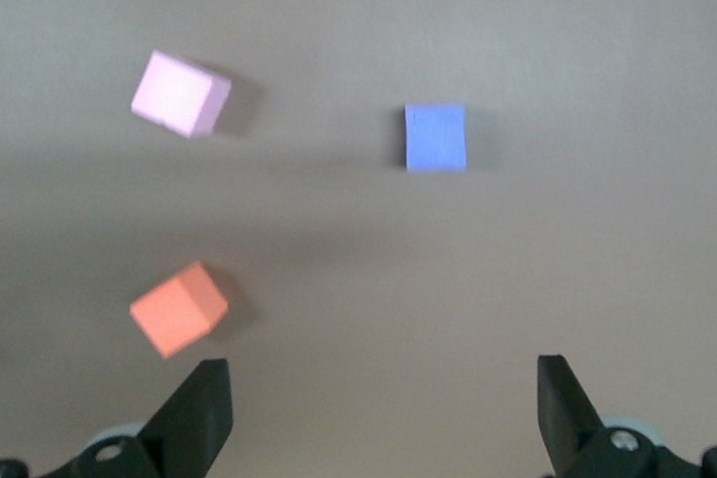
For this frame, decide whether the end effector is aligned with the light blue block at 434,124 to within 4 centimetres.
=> No.
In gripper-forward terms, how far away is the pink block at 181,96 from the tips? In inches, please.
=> ~13.8 inches.
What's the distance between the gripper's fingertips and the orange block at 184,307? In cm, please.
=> ~44.0 centimetres.
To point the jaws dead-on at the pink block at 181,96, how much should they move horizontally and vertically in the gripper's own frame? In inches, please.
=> Left by 8.5 inches / up by 3.7 inches.
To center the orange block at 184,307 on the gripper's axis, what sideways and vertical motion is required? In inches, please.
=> Left by 9.0 inches / down by 4.7 inches.
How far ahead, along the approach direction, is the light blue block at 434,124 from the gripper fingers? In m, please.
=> ~0.367 metres.
